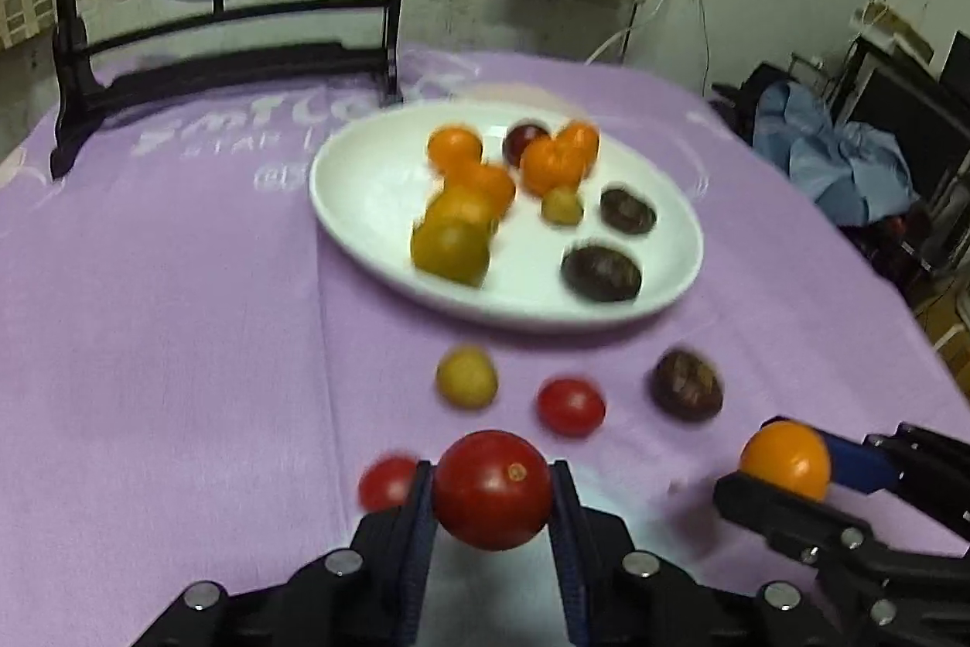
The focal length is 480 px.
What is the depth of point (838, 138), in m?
0.906
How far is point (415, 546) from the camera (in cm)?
8.9
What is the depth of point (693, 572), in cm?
17.6
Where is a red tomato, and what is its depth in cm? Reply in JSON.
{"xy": [492, 490], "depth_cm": 9.8}
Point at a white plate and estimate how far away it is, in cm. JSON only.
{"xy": [366, 210], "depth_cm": 28.1}
